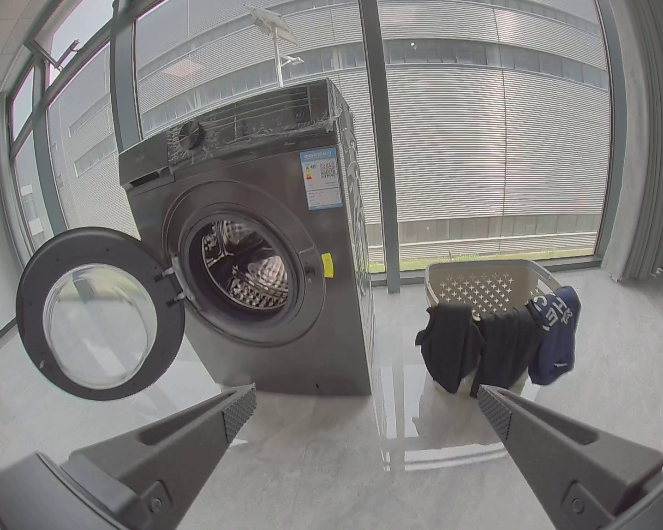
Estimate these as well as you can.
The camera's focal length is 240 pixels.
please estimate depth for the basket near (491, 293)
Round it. 71 centimetres
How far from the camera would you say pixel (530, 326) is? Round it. 43 centimetres
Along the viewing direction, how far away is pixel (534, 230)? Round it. 111 centimetres
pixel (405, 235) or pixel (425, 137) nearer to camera Pixel (425, 137)
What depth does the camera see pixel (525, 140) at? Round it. 92 centimetres
